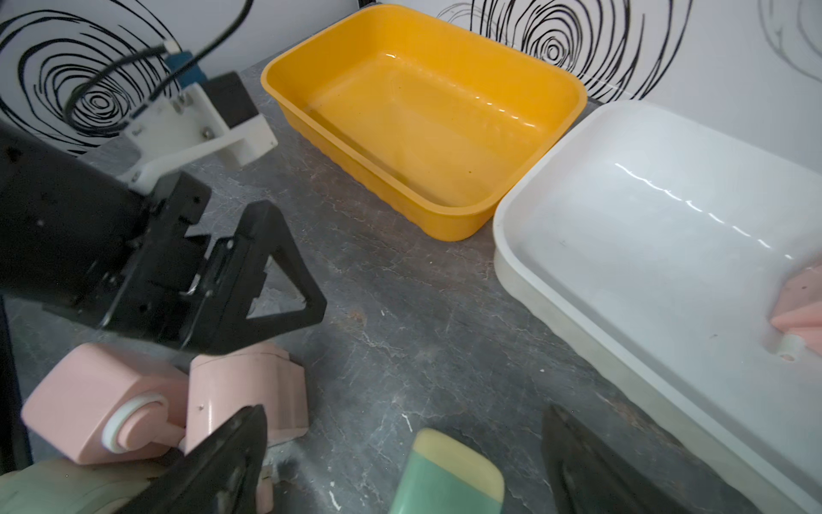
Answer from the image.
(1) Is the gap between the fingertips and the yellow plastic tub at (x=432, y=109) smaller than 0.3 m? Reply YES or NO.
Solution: NO
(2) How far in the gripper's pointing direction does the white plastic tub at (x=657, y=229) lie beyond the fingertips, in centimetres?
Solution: Roughly 22.0 cm
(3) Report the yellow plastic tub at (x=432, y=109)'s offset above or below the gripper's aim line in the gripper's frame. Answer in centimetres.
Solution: 7.9 cm up
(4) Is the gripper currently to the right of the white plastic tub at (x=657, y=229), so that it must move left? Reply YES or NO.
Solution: NO
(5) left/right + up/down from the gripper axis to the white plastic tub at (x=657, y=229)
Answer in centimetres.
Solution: 26.6 cm right, 2.3 cm down
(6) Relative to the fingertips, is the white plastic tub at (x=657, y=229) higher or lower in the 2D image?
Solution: Higher
